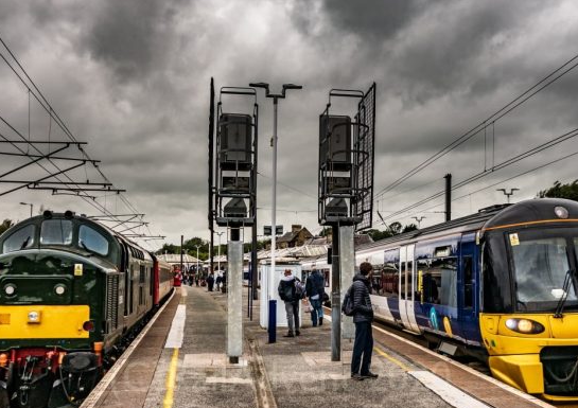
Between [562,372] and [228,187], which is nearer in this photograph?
[562,372]

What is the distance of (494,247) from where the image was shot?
9.64 metres

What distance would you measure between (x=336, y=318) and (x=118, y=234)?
505 cm

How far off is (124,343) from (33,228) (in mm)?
5263

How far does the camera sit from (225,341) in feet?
50.7

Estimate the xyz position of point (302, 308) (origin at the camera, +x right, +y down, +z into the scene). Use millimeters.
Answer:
(489, 3706, 21824)

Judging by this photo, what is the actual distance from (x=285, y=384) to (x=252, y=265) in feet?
64.1

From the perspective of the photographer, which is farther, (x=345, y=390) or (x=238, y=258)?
(x=238, y=258)

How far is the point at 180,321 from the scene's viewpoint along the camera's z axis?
21.4 m

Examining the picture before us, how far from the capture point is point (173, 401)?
28.1 feet

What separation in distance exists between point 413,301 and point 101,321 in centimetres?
737

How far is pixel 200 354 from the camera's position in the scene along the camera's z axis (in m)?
13.1

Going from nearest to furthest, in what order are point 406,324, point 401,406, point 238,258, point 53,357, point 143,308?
point 401,406 → point 53,357 → point 238,258 → point 406,324 → point 143,308

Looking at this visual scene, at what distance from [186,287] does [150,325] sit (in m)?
56.8

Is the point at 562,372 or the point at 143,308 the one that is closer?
the point at 562,372

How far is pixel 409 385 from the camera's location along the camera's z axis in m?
9.44

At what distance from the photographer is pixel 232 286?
11906 mm

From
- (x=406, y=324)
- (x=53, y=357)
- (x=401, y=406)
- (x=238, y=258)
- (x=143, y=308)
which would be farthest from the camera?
(x=143, y=308)

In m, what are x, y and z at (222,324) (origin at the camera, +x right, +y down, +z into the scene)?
(-2.17, 3.93, 20.18)

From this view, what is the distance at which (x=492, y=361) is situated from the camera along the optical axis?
9439mm

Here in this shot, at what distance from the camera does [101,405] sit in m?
8.32

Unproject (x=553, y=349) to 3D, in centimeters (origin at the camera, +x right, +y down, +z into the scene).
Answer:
(384, 211, 888)

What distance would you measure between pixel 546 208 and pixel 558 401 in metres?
2.89
